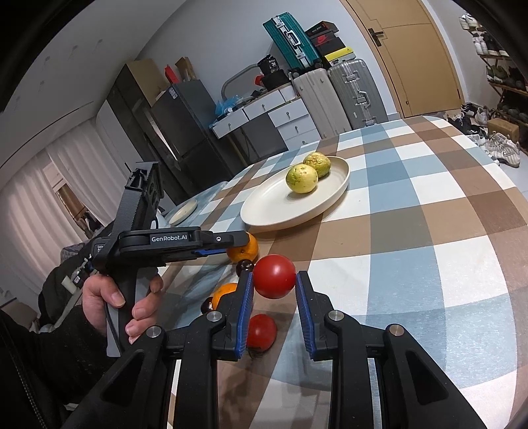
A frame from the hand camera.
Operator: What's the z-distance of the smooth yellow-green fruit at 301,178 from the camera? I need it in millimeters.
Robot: The smooth yellow-green fruit at 301,178 lies at roughly 307 mm from the camera.
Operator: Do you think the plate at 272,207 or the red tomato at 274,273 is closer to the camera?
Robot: The plate at 272,207 and the red tomato at 274,273 differ in depth, and the closer of them is the red tomato.
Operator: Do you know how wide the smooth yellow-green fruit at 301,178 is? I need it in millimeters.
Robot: The smooth yellow-green fruit at 301,178 is roughly 49 mm across.
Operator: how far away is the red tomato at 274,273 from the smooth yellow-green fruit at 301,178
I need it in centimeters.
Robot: The direct distance between the smooth yellow-green fruit at 301,178 and the red tomato at 274,273 works out to 21.7 cm.
